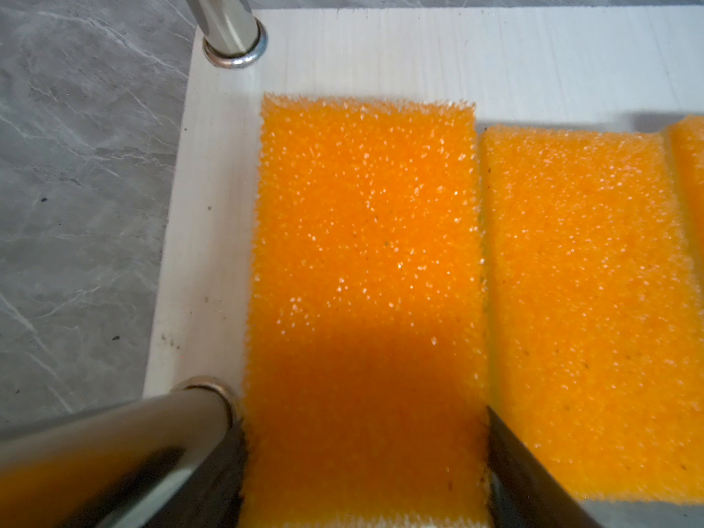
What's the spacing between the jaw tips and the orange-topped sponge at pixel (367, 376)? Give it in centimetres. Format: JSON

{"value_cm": 2.1}

